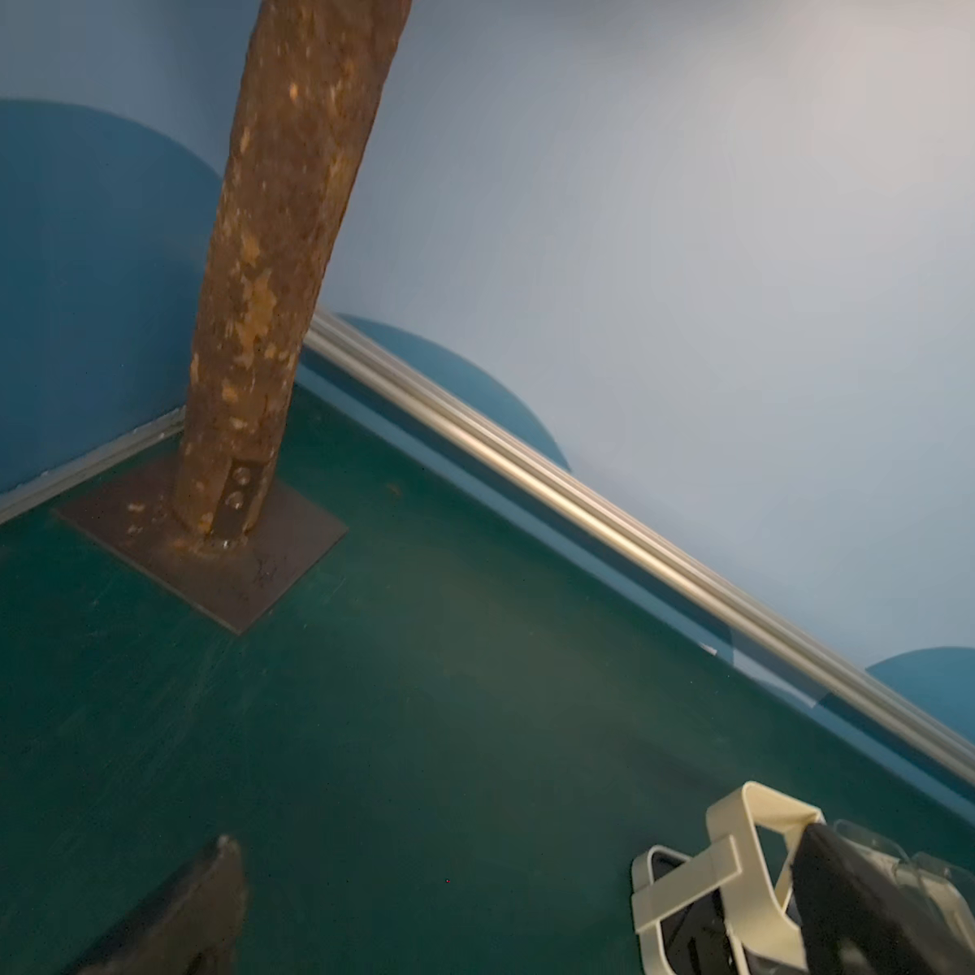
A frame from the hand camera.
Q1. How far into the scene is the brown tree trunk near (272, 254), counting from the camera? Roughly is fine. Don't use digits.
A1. twenty-six centimetres

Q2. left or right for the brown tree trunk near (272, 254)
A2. left

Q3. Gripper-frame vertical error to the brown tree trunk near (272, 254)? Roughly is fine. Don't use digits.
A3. eight centimetres up

